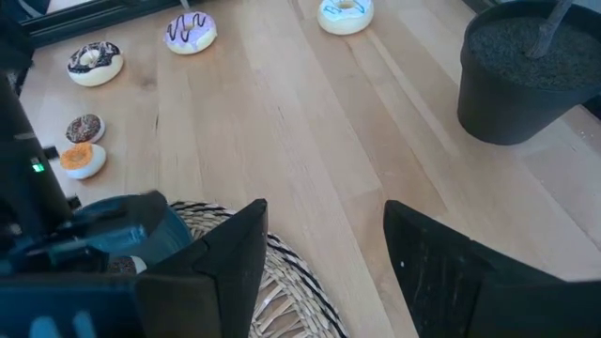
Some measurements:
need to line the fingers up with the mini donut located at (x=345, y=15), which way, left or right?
right
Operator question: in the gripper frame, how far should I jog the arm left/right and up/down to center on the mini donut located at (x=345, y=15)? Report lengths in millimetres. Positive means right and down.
(54, -111)
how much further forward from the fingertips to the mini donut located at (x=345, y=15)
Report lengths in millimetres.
397
